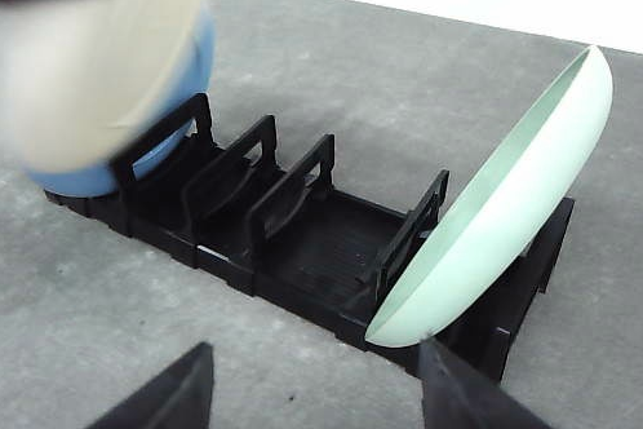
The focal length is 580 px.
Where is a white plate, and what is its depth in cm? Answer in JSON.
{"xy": [514, 193], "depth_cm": 24.3}
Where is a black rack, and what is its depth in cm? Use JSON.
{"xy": [296, 242], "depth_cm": 45.4}
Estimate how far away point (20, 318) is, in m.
0.423
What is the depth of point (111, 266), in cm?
45.6
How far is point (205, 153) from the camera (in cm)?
52.6
